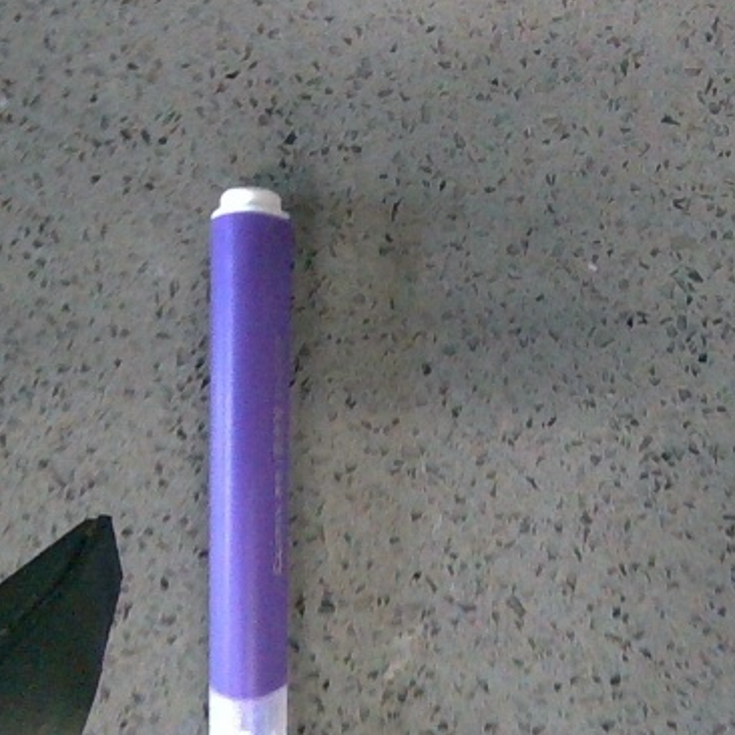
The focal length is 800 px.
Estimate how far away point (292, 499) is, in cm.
16.3
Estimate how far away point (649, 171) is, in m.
0.167
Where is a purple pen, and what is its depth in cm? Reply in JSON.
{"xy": [252, 454], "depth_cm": 15.1}
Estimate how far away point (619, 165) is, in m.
0.167
